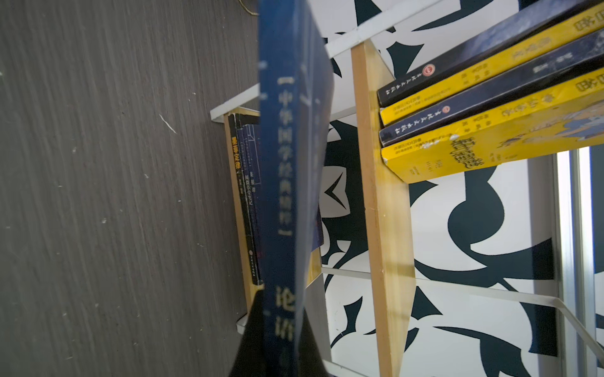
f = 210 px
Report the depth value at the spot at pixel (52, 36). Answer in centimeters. 17.3 centimeters.
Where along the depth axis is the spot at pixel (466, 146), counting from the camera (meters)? 0.181 meters.
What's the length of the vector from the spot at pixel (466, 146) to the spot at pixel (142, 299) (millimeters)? 333 millimeters.
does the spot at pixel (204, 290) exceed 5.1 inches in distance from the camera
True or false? True.
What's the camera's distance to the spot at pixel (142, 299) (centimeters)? 21.5 centimeters.
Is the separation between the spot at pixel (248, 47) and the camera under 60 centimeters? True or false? True.
